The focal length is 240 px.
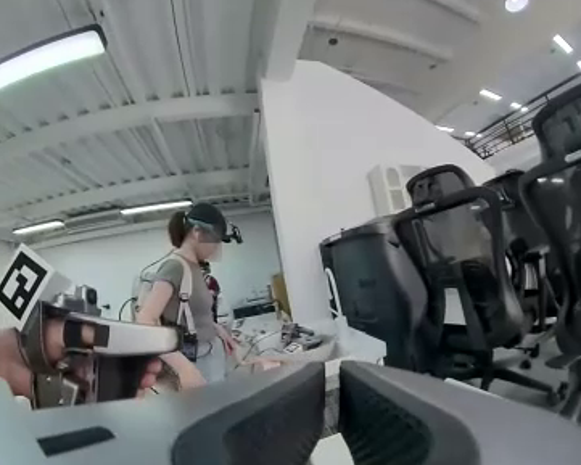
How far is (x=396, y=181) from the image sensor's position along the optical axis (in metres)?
2.666

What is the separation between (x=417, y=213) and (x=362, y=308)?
668mm

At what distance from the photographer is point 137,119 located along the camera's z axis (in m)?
2.104

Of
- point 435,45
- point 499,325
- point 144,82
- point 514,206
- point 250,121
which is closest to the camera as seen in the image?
point 499,325

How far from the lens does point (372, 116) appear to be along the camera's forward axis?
3.049 metres

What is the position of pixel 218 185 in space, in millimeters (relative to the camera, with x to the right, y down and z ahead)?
(-1246, -798, 4135)

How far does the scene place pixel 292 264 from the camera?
1.604 metres

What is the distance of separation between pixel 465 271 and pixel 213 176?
12.651ft

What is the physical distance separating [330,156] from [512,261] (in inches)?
85.33

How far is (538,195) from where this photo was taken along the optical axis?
49.8 cm

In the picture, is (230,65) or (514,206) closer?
(514,206)

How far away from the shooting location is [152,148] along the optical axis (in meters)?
2.925

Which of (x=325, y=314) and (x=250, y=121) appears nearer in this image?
(x=325, y=314)

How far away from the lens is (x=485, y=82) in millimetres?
4028

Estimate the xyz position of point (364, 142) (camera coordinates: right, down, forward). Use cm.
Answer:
(92.1, -117.2, 291.5)

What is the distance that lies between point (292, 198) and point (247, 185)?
2894mm

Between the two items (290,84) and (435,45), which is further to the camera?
(435,45)

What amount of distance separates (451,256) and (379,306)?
500 millimetres

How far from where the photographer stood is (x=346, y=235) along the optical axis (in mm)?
1358

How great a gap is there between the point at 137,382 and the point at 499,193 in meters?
1.487

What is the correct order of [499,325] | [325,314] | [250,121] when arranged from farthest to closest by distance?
[250,121]
[325,314]
[499,325]

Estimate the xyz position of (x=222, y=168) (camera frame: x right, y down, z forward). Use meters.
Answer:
(-1.113, -1.046, 3.919)

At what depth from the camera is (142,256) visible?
4374 millimetres
